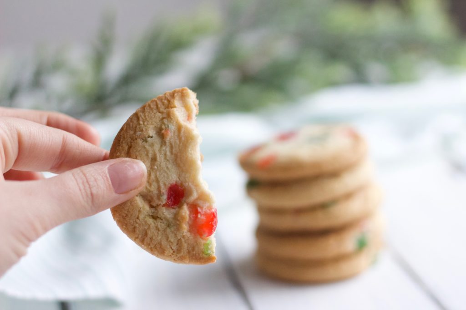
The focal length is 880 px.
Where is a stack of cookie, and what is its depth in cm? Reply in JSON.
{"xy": [315, 204], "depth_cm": 41.3}
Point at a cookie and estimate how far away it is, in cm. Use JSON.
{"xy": [169, 181], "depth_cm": 30.5}
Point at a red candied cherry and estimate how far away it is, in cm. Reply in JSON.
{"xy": [202, 220], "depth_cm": 30.4}
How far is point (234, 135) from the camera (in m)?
0.532
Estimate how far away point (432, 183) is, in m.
0.531
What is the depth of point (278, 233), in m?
0.429
